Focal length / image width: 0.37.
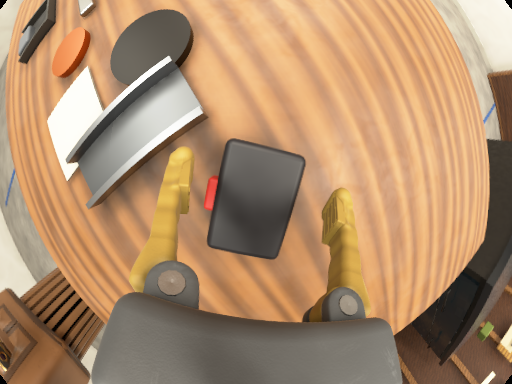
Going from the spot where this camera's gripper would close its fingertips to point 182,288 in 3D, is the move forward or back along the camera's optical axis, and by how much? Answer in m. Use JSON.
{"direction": "back", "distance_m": 0.085}

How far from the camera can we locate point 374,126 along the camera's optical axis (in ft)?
0.584

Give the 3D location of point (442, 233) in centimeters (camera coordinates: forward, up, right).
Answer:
(22.3, -7.7, 34.6)

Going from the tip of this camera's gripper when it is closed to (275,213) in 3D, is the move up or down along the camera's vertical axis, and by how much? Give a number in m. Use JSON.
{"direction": "down", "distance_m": 0.023}

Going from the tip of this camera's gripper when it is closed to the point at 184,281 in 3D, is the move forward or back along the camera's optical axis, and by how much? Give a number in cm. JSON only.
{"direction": "back", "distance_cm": 8.3}

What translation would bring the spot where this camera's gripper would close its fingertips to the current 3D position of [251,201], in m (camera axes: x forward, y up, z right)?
(0.003, -0.014, -0.009)

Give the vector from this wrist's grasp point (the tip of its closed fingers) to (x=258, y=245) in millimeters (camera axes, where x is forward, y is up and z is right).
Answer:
(11, -49, -4)

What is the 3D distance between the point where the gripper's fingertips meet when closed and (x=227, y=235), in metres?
0.050

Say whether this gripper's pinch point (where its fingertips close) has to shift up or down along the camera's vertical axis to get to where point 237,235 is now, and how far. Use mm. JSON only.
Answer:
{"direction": "down", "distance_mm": 40}

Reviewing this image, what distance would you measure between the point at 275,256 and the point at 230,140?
0.098m

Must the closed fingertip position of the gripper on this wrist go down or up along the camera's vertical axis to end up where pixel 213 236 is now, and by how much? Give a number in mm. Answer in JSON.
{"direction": "down", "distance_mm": 41}

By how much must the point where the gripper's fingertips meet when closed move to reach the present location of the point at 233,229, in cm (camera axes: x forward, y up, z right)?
(0.7, -3.5, -2.3)

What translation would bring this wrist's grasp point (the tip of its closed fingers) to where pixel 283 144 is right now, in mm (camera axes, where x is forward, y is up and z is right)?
(43, 40, 21)

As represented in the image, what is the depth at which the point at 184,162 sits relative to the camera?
0.359 feet

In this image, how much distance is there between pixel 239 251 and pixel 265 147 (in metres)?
0.083

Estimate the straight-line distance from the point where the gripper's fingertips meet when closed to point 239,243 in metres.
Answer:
0.052

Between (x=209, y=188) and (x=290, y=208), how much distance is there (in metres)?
0.063

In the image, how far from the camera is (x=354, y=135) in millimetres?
180

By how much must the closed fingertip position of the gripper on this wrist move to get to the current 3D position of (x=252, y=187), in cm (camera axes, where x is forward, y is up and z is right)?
(0.0, -0.3, -0.8)

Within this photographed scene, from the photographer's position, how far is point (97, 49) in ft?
0.442
